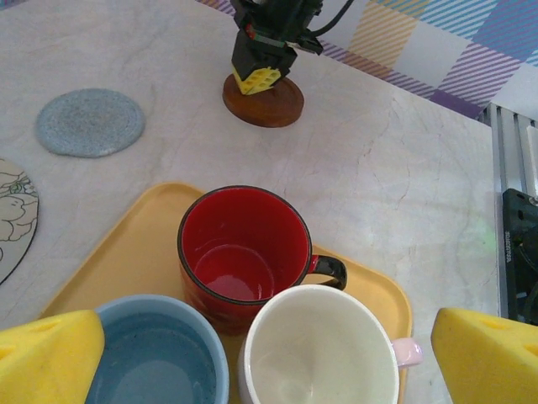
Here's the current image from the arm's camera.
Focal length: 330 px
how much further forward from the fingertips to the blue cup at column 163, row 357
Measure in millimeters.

The fingertips would come level with the blue cup at column 163, row 357 after a forward move of 96 mm.

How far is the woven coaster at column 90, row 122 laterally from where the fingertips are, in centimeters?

The left/right gap between the gripper fingers and the woven coaster at column 90, row 122 measures 19.0 cm left.

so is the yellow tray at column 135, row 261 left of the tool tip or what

Yes

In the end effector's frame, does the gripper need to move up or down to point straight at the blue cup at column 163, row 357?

In the gripper frame, the vertical direction toward the blue cup at column 163, row 357 is down.

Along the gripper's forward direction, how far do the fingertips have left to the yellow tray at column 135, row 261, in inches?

Depth-wise, along the approach, the yellow tray at column 135, row 261 lies in front of the fingers by 6.4 in.

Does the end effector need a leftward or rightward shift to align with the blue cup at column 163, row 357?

For alignment with the blue cup at column 163, row 357, the direction of travel is left.

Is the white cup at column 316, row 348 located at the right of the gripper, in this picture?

Yes

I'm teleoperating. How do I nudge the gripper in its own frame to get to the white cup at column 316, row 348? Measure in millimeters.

The TCP reaches the white cup at column 316, row 348 after a tool-frame translation of 37 mm right, 126 mm down and 99 mm forward.

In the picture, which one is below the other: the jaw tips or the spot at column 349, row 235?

The jaw tips appear below the spot at column 349, row 235 in the picture.

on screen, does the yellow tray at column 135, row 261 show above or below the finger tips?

The yellow tray at column 135, row 261 appears above the finger tips in the frame.

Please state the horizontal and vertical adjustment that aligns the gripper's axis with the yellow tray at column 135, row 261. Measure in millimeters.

The in-plane displacement from the gripper axis to the yellow tray at column 135, row 261 amounts to 110 mm left and 95 mm down.

